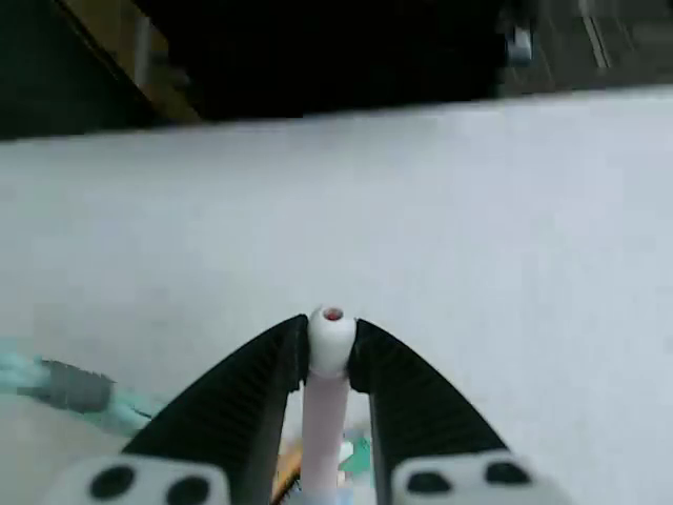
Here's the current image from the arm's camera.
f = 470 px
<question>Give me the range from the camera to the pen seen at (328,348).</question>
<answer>13 centimetres.</answer>
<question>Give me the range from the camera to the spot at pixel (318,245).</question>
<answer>42 centimetres.</answer>
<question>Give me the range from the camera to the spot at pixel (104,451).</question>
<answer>36 centimetres.</answer>
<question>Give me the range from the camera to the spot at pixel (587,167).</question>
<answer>43 centimetres.</answer>
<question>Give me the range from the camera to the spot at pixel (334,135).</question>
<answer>48 centimetres.</answer>
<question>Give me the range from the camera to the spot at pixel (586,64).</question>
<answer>144 centimetres.</answer>
